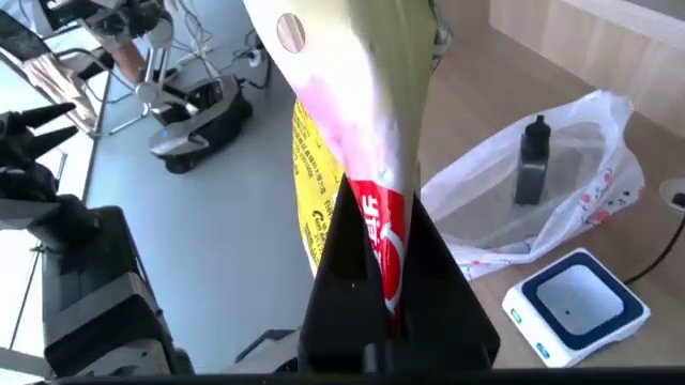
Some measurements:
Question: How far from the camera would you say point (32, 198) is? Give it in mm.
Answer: 541 millimetres.

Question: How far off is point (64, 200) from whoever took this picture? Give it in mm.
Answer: 587 millimetres.

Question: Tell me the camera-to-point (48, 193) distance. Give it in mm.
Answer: 557 millimetres.

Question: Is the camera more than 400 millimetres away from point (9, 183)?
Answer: Yes.

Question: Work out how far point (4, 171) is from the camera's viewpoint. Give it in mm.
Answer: 493 millimetres.

